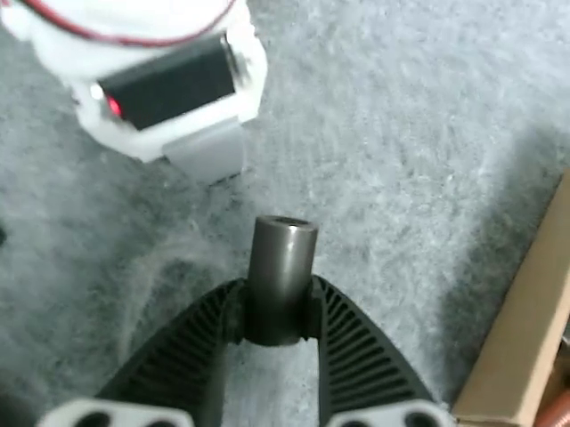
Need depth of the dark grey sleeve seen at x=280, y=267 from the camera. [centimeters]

12.4 cm.

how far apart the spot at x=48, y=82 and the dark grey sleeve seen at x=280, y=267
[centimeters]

15.2 cm.

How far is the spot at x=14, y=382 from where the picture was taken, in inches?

5.4 in.

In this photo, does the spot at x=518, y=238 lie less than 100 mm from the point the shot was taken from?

Nope.

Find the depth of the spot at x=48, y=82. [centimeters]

19.0 cm.

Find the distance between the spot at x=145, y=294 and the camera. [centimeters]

15.7 cm.

